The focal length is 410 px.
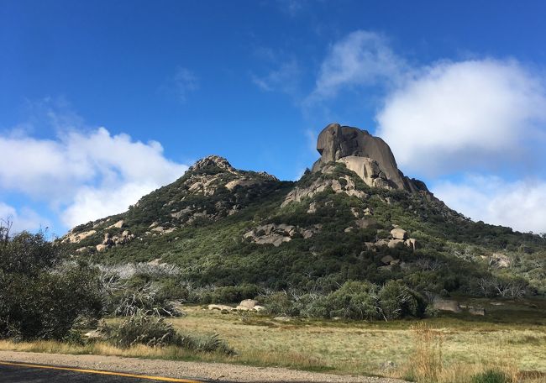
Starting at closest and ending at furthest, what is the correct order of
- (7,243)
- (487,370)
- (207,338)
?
(487,370) → (207,338) → (7,243)

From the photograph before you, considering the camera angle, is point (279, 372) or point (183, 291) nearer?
point (279, 372)

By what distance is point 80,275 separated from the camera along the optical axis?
68.9 feet

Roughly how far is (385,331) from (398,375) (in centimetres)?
3226

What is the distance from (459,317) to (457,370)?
5062 centimetres

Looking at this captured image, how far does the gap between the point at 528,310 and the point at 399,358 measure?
4661cm

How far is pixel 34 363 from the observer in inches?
444

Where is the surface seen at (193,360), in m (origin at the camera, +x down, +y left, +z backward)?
(5.19, 2.43, -12.48)

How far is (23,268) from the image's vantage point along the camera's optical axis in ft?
83.1

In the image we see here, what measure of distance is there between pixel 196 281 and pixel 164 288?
19.9m

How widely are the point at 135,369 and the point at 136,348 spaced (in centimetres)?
450

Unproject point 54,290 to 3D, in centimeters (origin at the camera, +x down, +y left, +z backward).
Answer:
(473, 1048, -1950)

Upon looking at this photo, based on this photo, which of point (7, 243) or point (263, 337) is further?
point (263, 337)

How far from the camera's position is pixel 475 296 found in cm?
7006

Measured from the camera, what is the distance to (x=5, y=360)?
1173cm

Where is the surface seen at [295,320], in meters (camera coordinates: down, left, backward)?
(15.96, -2.75, -50.38)

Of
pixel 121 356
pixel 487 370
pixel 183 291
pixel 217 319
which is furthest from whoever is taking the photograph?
pixel 183 291

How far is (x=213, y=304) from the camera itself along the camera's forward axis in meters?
65.2

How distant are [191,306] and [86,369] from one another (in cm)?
5344

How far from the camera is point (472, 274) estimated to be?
7619 centimetres

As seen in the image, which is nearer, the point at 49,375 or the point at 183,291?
the point at 49,375

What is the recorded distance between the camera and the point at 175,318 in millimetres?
43844

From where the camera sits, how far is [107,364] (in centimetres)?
1112
